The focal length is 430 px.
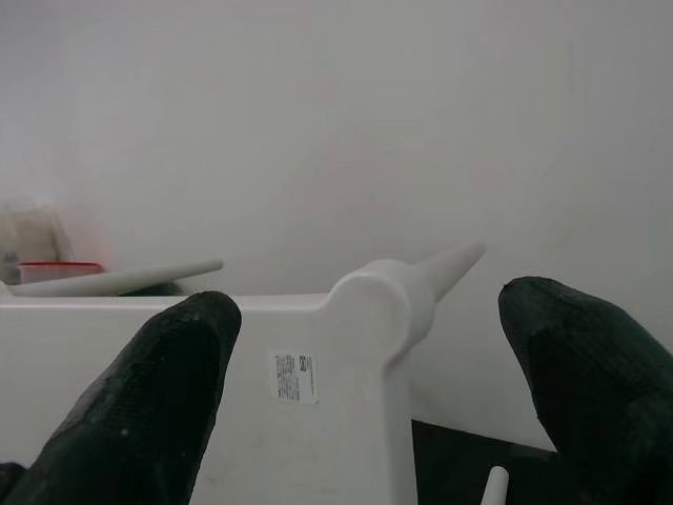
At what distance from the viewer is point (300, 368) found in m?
0.301

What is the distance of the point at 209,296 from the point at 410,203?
755 millimetres

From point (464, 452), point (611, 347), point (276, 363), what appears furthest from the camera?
point (464, 452)

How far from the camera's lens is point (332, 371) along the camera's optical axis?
29.2 cm

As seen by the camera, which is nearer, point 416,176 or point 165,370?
point 165,370

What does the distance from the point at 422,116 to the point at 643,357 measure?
795 millimetres

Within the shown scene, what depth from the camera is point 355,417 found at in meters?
0.290

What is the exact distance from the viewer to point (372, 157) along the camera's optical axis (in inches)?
32.97

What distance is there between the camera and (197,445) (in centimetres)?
7.1

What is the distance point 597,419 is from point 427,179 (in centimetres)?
77.2

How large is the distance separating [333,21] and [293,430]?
0.769 meters

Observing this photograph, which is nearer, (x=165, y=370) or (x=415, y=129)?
(x=165, y=370)

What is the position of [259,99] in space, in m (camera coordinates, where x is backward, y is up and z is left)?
(-0.917, 0.325, 0.174)

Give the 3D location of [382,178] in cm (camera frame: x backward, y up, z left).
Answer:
(-83.7, 14.1, -8.3)

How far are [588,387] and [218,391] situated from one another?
6.6cm

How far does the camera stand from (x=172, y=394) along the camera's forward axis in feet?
0.229

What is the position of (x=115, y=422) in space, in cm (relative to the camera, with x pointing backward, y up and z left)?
(-6.1, -2.5, 3.2)

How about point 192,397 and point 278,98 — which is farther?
point 278,98

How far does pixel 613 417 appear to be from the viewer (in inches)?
2.49

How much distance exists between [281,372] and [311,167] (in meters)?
0.644

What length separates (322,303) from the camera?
11.33 inches

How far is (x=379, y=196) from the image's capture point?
844 millimetres

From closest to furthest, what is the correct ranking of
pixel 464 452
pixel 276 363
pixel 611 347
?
pixel 611 347 < pixel 276 363 < pixel 464 452
